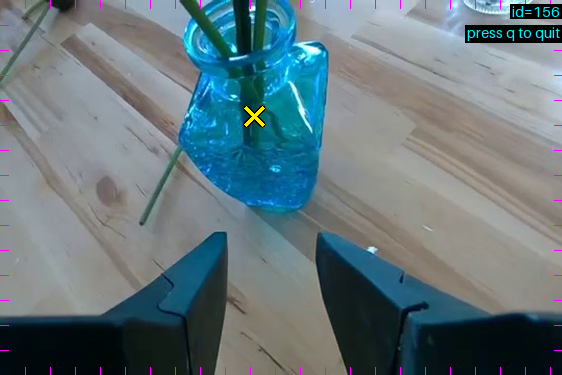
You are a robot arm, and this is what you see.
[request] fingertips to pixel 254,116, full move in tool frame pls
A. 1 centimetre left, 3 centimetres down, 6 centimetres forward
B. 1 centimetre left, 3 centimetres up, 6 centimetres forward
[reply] B. 1 centimetre left, 3 centimetres up, 6 centimetres forward
